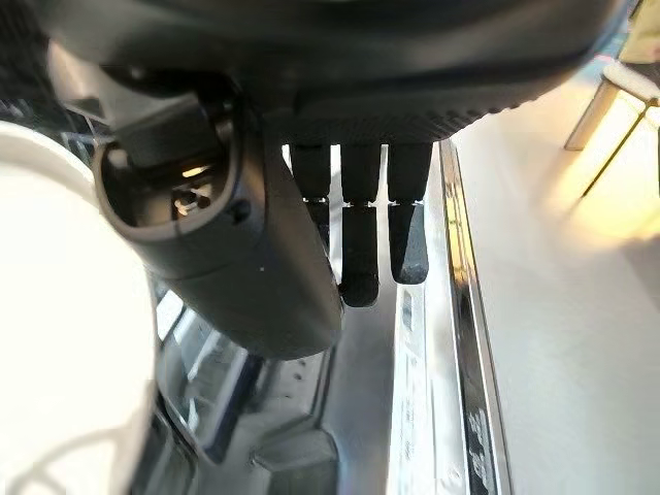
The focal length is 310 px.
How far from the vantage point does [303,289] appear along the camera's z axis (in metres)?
0.074

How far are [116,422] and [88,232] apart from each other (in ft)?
0.302

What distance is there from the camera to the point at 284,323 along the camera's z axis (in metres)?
0.078

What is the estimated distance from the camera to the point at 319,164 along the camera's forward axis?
12.0cm

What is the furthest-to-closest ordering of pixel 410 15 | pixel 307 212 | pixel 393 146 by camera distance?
pixel 393 146
pixel 307 212
pixel 410 15

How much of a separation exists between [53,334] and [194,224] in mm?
170

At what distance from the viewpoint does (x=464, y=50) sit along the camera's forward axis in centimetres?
4.5

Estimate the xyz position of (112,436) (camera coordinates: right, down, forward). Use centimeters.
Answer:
(-9.6, 8.0, 14.0)

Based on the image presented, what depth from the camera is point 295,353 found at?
0.091m

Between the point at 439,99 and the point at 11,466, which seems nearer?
the point at 439,99

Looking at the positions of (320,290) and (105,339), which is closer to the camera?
(320,290)

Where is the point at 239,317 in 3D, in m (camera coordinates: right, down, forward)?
(-0.020, 0.013, 0.070)

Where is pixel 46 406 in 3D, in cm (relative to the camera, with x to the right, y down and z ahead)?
(-13.8, 7.4, 15.3)

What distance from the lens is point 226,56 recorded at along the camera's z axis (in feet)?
0.143

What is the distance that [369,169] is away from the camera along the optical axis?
12.6cm

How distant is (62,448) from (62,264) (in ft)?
0.290

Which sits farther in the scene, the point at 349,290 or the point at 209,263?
the point at 349,290

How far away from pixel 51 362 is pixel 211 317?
0.150 metres

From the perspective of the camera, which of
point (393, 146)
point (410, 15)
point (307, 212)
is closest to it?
point (410, 15)

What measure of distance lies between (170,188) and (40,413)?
176 millimetres

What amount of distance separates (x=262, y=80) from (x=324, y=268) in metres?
0.047

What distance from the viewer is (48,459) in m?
0.143

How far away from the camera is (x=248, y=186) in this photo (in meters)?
0.049
